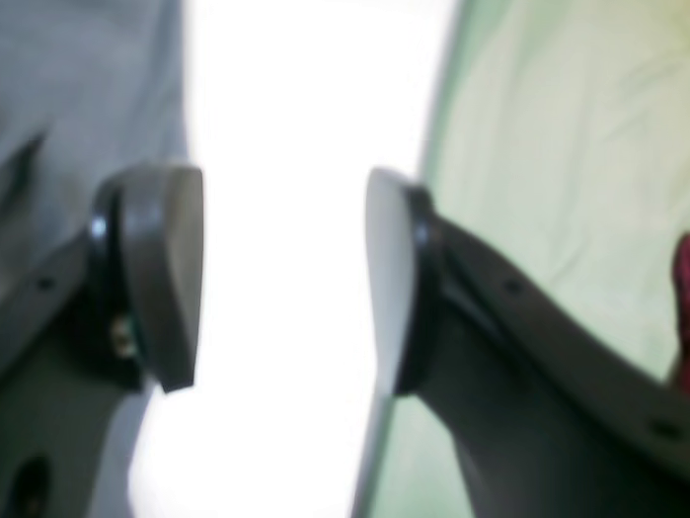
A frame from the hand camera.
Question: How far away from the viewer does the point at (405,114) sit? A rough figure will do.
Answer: Estimated at 302 millimeters.

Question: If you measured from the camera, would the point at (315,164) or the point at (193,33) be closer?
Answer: The closer one is the point at (193,33).

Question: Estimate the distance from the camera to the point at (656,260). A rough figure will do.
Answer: I'd estimate 489 millimeters.

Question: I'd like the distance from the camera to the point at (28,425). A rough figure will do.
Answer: Depth: 65 millimeters.

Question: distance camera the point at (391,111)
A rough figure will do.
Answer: The point at (391,111) sits about 296 millimeters away.

